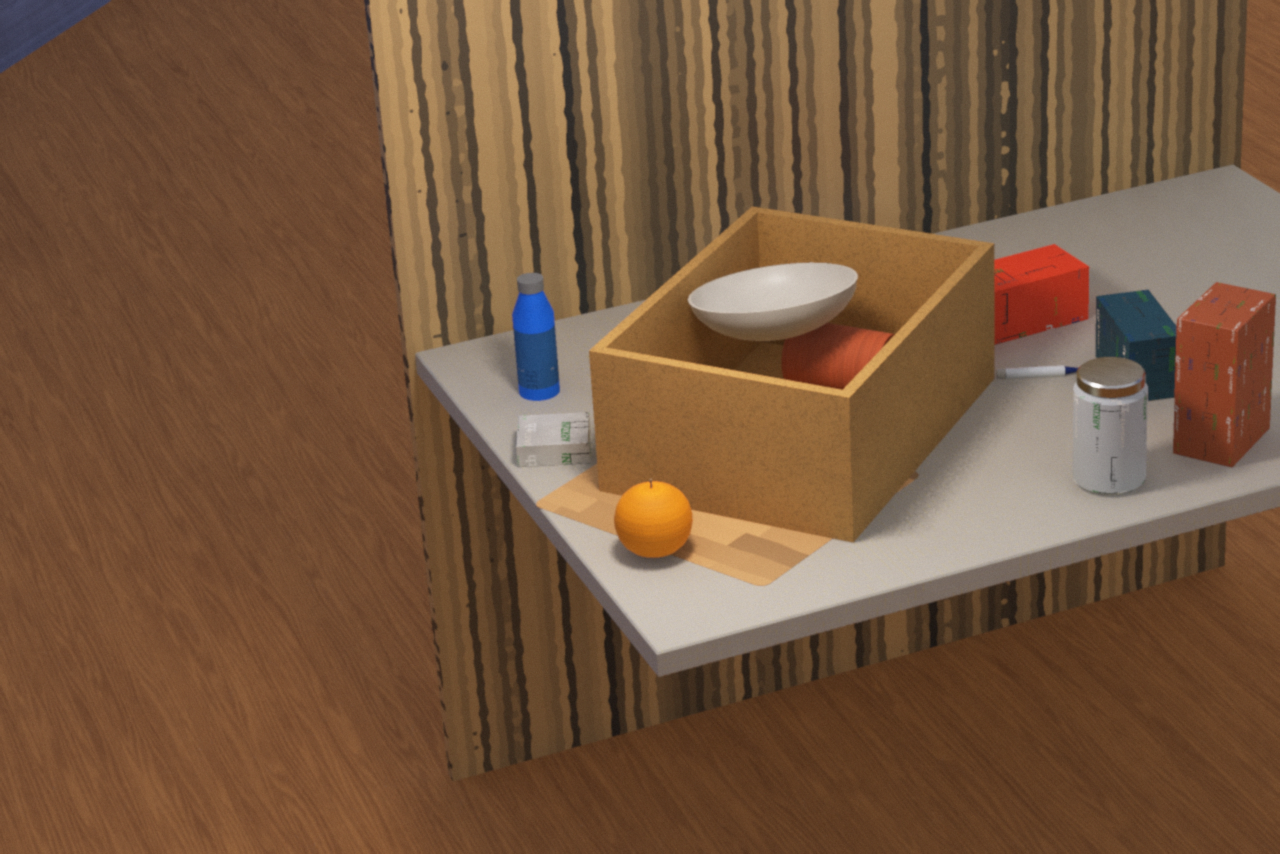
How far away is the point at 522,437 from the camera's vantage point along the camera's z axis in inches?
126.96

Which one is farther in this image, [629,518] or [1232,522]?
[1232,522]

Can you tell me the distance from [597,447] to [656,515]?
0.178m

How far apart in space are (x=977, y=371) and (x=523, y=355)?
1.693ft

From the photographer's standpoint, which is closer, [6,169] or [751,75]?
[751,75]

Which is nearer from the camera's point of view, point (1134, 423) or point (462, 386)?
point (1134, 423)

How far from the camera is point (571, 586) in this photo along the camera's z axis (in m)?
3.718

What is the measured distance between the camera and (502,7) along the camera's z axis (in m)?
3.345

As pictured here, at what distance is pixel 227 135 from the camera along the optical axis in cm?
581.1

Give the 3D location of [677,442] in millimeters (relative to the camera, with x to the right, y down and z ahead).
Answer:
(40, 16, 3081)

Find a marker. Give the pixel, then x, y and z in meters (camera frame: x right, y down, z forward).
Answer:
(1034, 372), at (0.450, -0.062, 3.331)

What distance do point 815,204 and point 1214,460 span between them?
70.2 centimetres

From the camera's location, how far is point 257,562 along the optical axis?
4.304 m

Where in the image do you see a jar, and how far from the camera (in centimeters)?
(1110,426), 304.3 centimeters

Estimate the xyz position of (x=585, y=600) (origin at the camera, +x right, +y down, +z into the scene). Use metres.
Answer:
(-0.070, 0.222, 3.736)

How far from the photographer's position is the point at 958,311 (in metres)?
3.195

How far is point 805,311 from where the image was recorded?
312.4 centimetres

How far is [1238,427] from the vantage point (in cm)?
311.3

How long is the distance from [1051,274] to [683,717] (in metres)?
0.842
